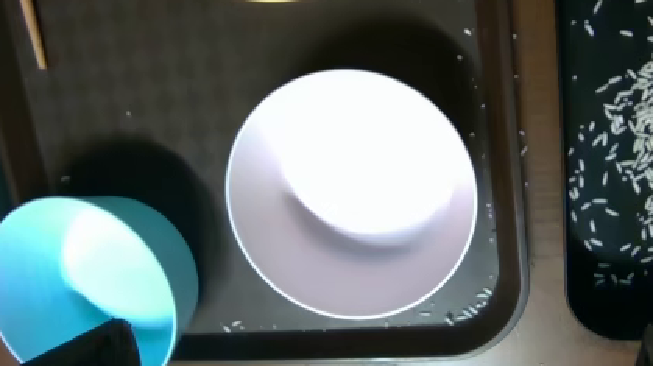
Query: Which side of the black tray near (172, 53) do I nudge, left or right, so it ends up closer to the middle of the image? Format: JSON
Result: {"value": "left"}
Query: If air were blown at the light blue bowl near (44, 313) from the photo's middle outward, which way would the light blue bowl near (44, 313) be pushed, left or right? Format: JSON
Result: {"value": "left"}
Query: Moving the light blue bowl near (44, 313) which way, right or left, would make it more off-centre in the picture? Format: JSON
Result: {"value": "left"}
